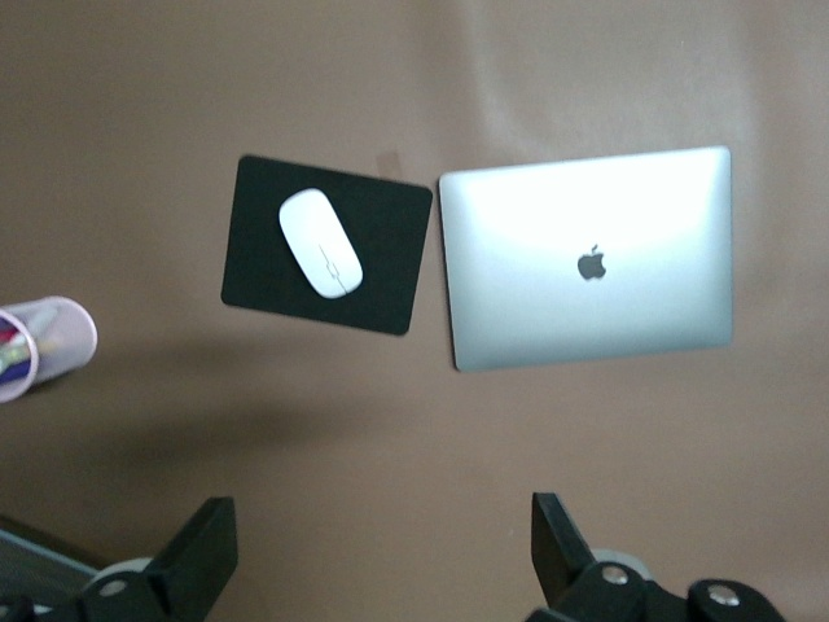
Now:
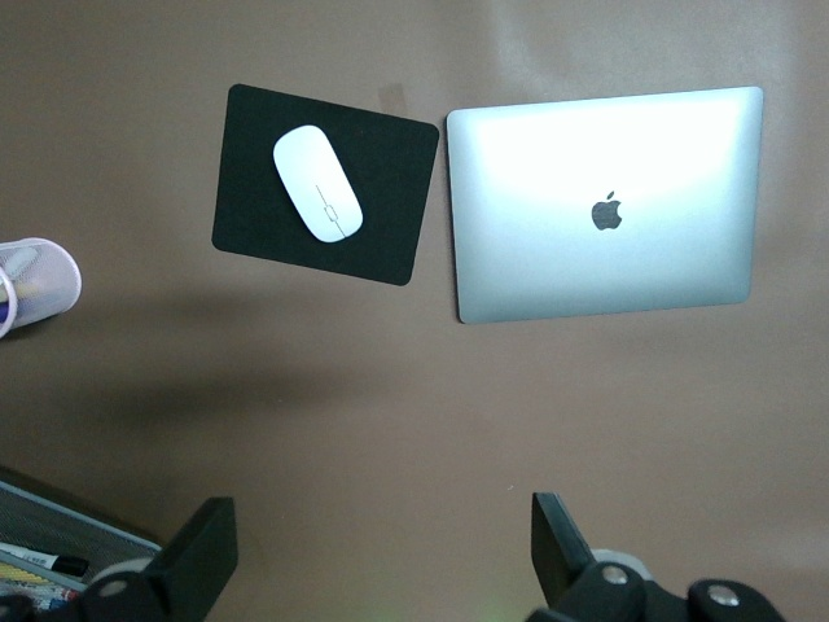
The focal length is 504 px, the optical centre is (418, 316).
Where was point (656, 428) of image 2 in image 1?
[651, 470]
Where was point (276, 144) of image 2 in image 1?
[281, 208]
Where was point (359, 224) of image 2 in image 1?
[359, 280]
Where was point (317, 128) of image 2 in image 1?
[320, 193]
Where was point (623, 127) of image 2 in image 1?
[603, 186]
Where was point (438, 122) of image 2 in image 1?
[431, 184]
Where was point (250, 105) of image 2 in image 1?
[258, 173]
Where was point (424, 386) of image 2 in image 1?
[423, 433]
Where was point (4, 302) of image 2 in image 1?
[27, 359]
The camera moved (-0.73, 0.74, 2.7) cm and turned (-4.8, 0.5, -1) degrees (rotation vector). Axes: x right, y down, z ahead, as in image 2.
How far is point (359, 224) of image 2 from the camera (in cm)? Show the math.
In image 1: (359, 280)
Lens distortion: small
Without the rotation = (359, 280) rotated by (4.8, -0.5, 1) degrees = (355, 236)
Parallax in y = 236 - 224 = 12 px
Pixels from centre = 236 - 316 = -80 px
Depth = (focal length · move down - pixels from centre · move ahead) / parallax = (504 · 0.74 - (-80) · 2.7) / 12 = (372.96 - (-216)) / 12 = 588.96 / 12 = 49.1 cm
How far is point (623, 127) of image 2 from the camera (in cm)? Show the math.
In image 1: (603, 186)
Lens distortion: small
Without the rotation = (603, 186) rotated by (4.8, -0.5, 1) degrees = (605, 144)
Parallax in x = 605 - 623 = -18 px
Pixels from centre = 605 - 418 = 187 px
Depth = (focal length · move right - pixels from centre · move ahead) / parallax = (504 · (-0.73) - 187 · 2.7) / (-18) = (-367.92 - 504.9) / (-18) = -872.82 / (-18) = 48.5 cm
